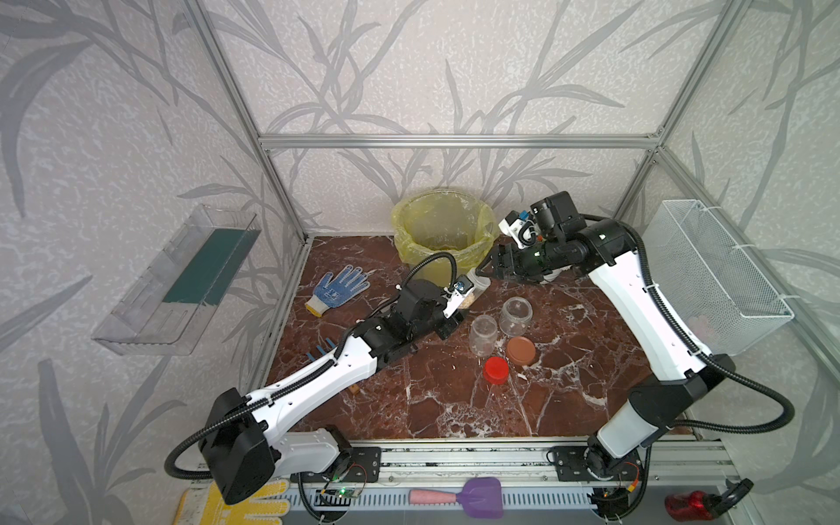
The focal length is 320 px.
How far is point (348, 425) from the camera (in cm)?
81.8
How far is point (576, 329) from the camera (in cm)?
98.3
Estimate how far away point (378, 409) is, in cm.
83.3
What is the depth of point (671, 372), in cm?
43.0
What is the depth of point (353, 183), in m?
1.097
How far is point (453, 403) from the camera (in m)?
0.843
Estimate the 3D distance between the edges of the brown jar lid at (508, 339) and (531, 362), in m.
0.087
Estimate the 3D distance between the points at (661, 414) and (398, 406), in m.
0.596
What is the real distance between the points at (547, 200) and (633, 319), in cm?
22.4
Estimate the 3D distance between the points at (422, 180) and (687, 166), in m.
0.770
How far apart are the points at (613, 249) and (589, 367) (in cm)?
55.6
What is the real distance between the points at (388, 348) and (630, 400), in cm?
39.1
